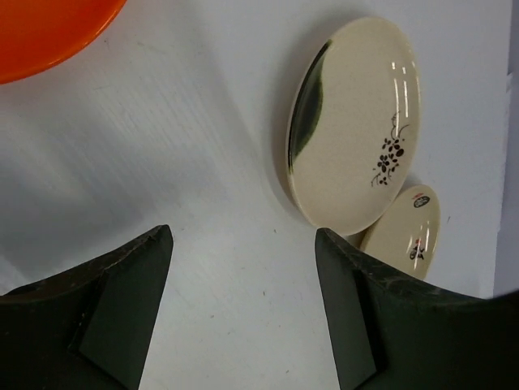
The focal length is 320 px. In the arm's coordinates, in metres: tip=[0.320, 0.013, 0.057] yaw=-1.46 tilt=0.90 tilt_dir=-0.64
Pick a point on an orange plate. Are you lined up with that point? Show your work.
Orange plate: at (42, 32)
Going straight down, the gripper lands at: (198, 213)
Offset right in the image ≈ -0.063 m
Offset up in the image ≈ 0.083 m
Image right, in the arm's axes = (cos(yaw), sin(yaw)) = (cos(-1.46), sin(-1.46)) = (0.111, -0.994)
Image up, in the arm's axes = (-sin(yaw), cos(yaw)) = (0.994, 0.111)
Move = offset right × image right + offset up × image up = -0.063 × (0.111, -0.994) + 0.083 × (0.994, 0.111) = (0.076, 0.072) m
Goal = tip + move = (0.320, 0.013) + (0.076, 0.072) = (0.396, 0.085) m
Distance to move = √(0.076² + 0.072²) = 0.105 m
Lined up (within 0.02 m)? 0.105 ≥ 0.02, so no
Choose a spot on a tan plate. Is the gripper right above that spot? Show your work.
Tan plate: at (401, 240)
Going straight down, the gripper lands at: (198, 213)
Offset right in the image ≈ 0.233 m
Offset up in the image ≈ -0.076 m
Image right, in the arm's axes = (cos(yaw), sin(yaw)) = (cos(-1.46), sin(-1.46)) = (0.111, -0.994)
Image up, in the arm's axes = (-sin(yaw), cos(yaw)) = (0.994, 0.111)
Move = offset right × image right + offset up × image up = 0.233 × (0.111, -0.994) + (-0.076) × (0.994, 0.111) = (-0.050, -0.240) m
Goal = tip + move = (0.320, 0.013) + (-0.050, -0.240) = (0.270, -0.227) m
Distance to move = √((-0.050)² + (-0.240)²) = 0.245 m
Lined up (within 0.02 m)? 0.245 ≥ 0.02, so no
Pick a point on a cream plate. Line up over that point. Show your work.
Cream plate: at (353, 126)
Going straight down, the gripper lands at: (198, 213)
Offset right in the image ≈ 0.132 m
Offset up in the image ≈ 0.044 m
Image right, in the arm's axes = (cos(yaw), sin(yaw)) = (cos(-1.46), sin(-1.46)) = (0.111, -0.994)
Image up, in the arm's axes = (-sin(yaw), cos(yaw)) = (0.994, 0.111)
Move = offset right × image right + offset up × image up = 0.132 × (0.111, -0.994) + 0.044 × (0.994, 0.111) = (0.058, -0.126) m
Goal = tip + move = (0.320, 0.013) + (0.058, -0.126) = (0.378, -0.113) m
Distance to move = √(0.058² + (-0.126)²) = 0.139 m
Lined up already (within 0.02 m)? 0.139 ≥ 0.02, so no
